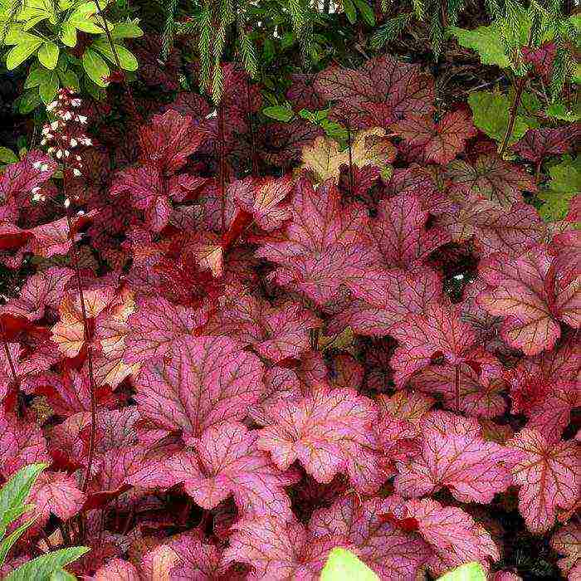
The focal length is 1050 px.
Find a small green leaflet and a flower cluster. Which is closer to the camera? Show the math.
Small green leaflet: at (46, 564), depth ≈ 72.2 cm
Flower cluster: at (65, 131), depth ≈ 89.5 cm
Depths: 72.2 < 89.5
Closer to the camera: small green leaflet
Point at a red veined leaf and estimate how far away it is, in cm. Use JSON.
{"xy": [198, 385], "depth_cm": 88.7}
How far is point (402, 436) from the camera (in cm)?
89.1
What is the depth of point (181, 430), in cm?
88.5
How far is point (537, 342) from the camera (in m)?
0.908
